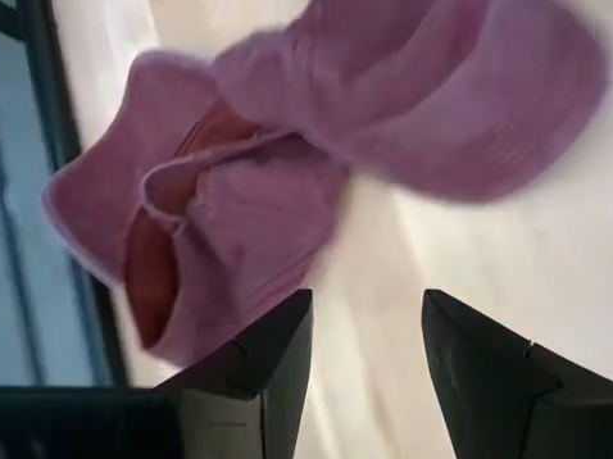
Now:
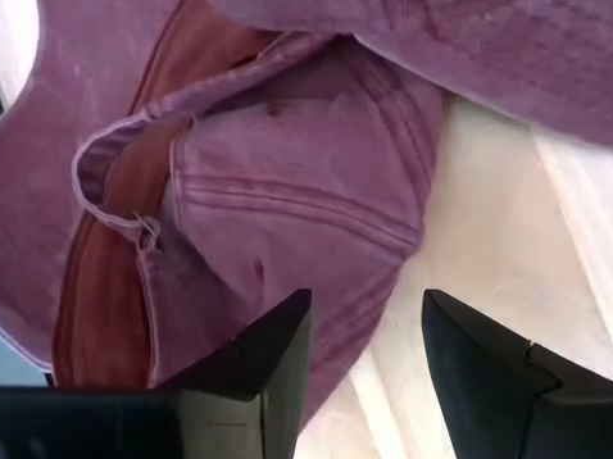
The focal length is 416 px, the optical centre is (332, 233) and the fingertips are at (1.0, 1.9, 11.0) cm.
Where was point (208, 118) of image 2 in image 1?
[227, 164]
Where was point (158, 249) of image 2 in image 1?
[186, 234]
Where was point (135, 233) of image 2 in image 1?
[171, 223]
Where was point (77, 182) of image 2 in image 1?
[143, 190]
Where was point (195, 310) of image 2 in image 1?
[205, 270]
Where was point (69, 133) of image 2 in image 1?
[131, 165]
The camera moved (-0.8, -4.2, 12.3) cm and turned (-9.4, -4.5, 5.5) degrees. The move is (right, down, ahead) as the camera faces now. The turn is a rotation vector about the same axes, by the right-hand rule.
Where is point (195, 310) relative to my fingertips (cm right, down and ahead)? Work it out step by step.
In image 1: (205, 270)
Lens distortion: small
With the camera's turn undone = (205, 270) rotated by (9.4, 4.5, -5.5) degrees = (241, 212)
Shift in y = 212 − 310 = -98 px
Pixels from centre = 212 − 233 = -21 px
Depth = (focal length × move down − pixels from centre × move ahead) ÷ shift = (416 × (-4.2) − (-21) × 12.3) ÷ (-98) = (-1747.2 − (-258.3)) ÷ (-98) = -1488.9 ÷ (-98) = 15.2 cm
Right of the camera = (x − centre x) × depth ÷ focal length = (195 − 332) × 15.2 ÷ 416 = -5.0 cm
Down from the camera = (y − centre y) × depth ÷ focal length = (310 − 233) × 15.2 ÷ 416 = 2.8 cm
From the fingertips = (right, down, depth) − fingertips = (-5.0, 2.8, 15.2) − (1.0, 1.9, 11.0) = (-6.0, 0.9, 4.2) cm
Between the fingers? no
